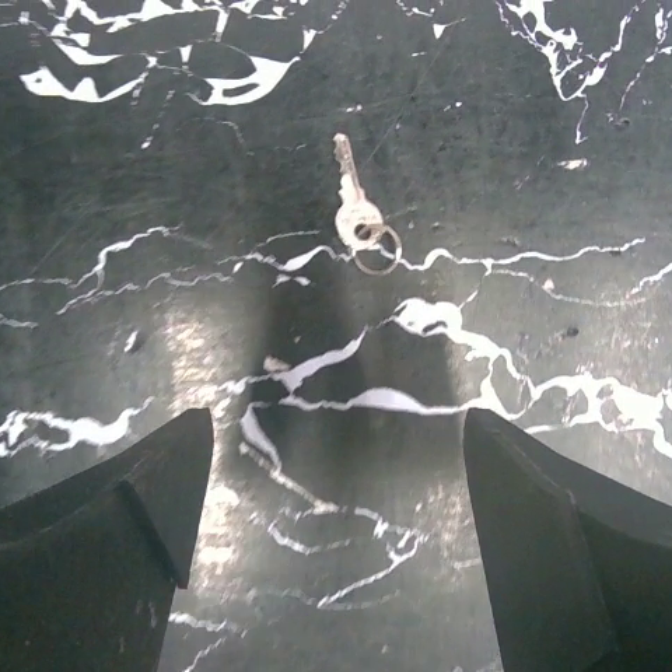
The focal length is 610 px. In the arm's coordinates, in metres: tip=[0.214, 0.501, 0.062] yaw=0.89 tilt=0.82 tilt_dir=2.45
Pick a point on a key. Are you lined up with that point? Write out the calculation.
Key: pixel (359, 216)
Spot straight below the gripper: (335, 396)
Gap right in the image ≈ 0.007 m
Gap up in the image ≈ 0.055 m
Image right, in the arm's axes = (cos(yaw), sin(yaw)) = (cos(0.89), sin(0.89)) = (0.629, 0.777)
Image up, in the arm's axes = (-sin(yaw), cos(yaw)) = (-0.777, 0.629)
Move = gap right × image right + gap up × image up = 0.007 × (0.629, 0.777) + 0.055 × (-0.777, 0.629) = (-0.038, 0.040) m
Goal = tip + move = (0.214, 0.501) + (-0.038, 0.040) = (0.176, 0.541) m
Length of the move = √((-0.038)² + 0.040²) = 0.055 m
Lined up (within 0.02 m)? 0.055 ≥ 0.02, so no
